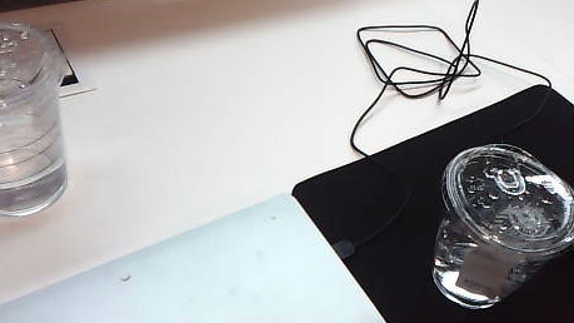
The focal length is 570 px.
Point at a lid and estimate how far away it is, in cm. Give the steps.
Location: (513, 203)
Edges: (455, 157), (568, 246)
Span in the image = √((568 − 455)² + (246 − 157)²) = 144 px
True span ≈ 9.4 cm
Distance = focal length × true span ÷ span in the image = 570 × 9.4 ÷ 144 = 37.2 cm
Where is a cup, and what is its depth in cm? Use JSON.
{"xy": [8, 63], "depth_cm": 37.7}
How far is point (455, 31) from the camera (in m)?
0.743
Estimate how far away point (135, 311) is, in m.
0.379
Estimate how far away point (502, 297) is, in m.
0.437
